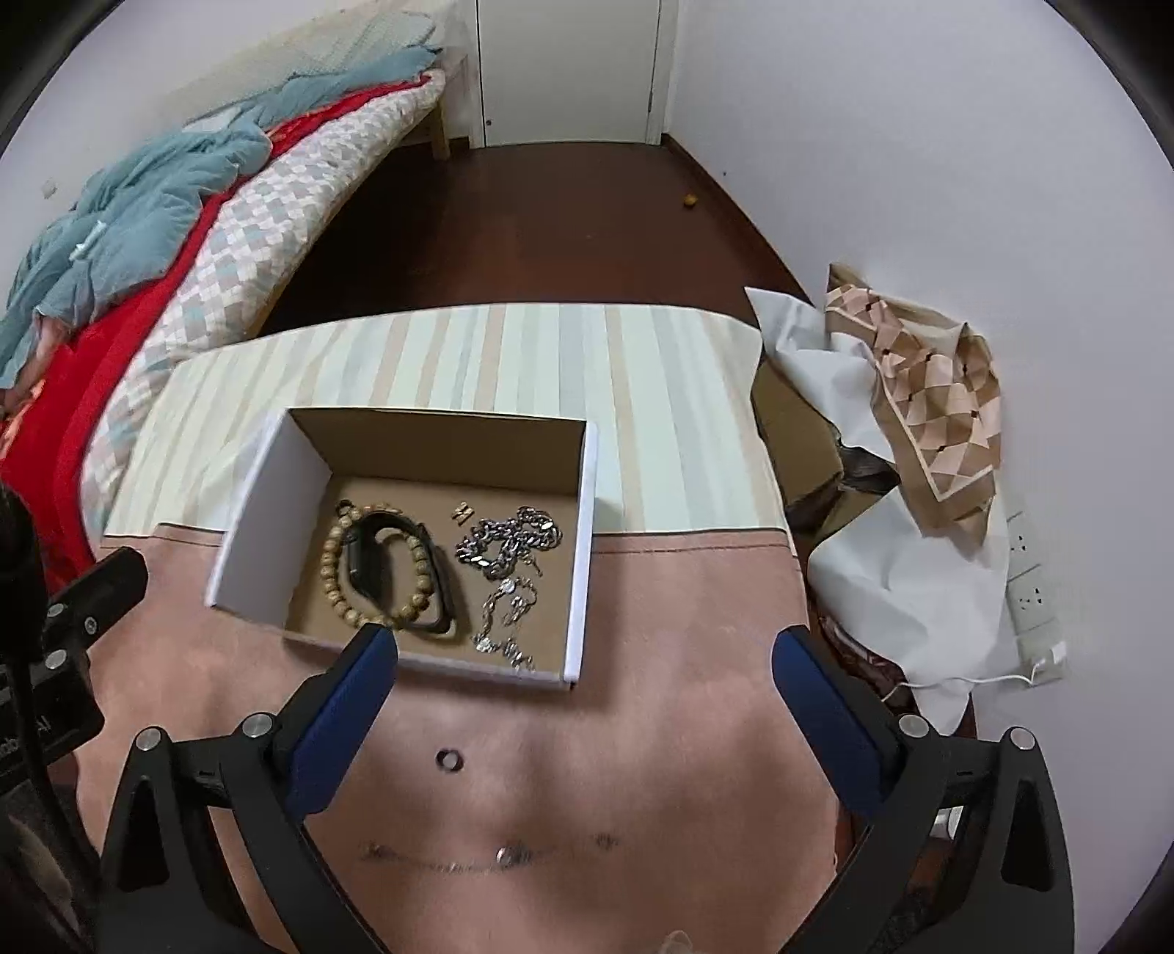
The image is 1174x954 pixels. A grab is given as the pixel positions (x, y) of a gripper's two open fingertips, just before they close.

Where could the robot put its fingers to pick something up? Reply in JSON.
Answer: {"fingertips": [[339, 575], [471, 553]]}

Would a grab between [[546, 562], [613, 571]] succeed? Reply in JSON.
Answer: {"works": true}

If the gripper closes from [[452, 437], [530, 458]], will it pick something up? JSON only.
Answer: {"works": false, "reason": "too_narrow"}

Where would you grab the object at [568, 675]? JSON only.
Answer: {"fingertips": [[540, 555], [620, 577]]}

